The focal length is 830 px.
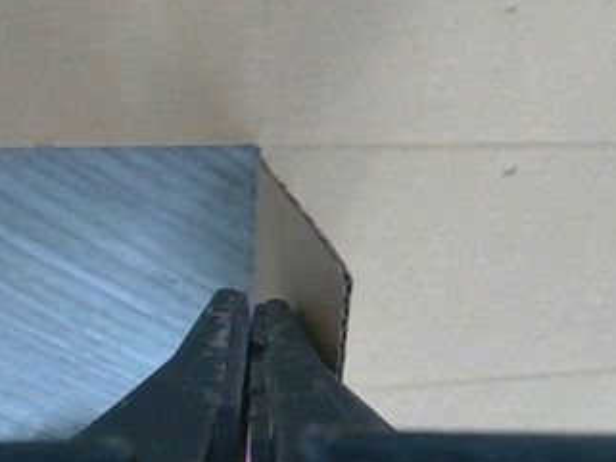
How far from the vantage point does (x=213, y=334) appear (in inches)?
4.71

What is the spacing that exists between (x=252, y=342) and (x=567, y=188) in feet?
0.333

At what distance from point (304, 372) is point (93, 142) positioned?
0.254 ft

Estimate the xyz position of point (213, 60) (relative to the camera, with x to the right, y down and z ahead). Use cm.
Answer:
(-1.8, -3.3, 15.9)

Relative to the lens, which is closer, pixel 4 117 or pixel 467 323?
pixel 4 117

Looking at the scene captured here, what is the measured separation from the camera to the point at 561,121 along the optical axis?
0.184 meters

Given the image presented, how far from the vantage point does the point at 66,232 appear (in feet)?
0.546

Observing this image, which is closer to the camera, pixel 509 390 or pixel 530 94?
pixel 530 94

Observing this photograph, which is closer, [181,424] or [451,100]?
[181,424]

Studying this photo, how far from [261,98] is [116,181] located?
3.4 centimetres

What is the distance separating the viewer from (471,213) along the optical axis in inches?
7.36

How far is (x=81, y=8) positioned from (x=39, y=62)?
0.013 meters

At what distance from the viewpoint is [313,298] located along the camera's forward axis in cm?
13.1

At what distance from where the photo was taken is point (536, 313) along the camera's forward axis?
0.202 m

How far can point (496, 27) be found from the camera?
17.1 centimetres

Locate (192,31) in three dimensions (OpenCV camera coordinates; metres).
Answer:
(-0.022, -0.038, 0.156)

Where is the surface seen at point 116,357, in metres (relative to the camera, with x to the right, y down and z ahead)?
(-0.042, 0.028, 0.180)

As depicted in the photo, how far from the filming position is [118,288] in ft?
0.571

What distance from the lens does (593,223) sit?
7.73 inches

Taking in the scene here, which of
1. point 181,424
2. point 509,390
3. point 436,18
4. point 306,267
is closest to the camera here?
point 181,424

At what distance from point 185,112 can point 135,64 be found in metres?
0.014

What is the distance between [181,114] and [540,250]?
90 millimetres

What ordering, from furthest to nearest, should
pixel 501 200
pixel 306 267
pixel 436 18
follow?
pixel 501 200, pixel 436 18, pixel 306 267
